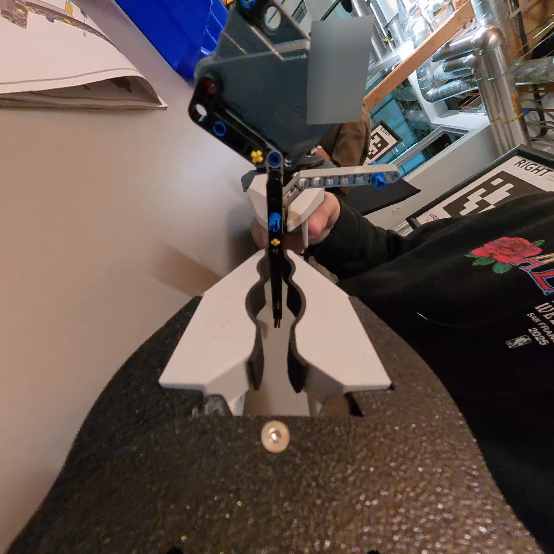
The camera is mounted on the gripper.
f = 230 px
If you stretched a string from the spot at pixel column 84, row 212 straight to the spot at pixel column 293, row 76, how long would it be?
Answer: about 13.3cm
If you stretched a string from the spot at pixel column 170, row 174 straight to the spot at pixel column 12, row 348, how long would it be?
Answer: about 17.7cm
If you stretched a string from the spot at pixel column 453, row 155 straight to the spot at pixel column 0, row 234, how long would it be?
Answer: about 455.1cm
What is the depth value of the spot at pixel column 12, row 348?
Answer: about 8.7cm
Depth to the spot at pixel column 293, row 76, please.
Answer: about 8.3cm
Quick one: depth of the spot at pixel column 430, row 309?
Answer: about 25.7cm
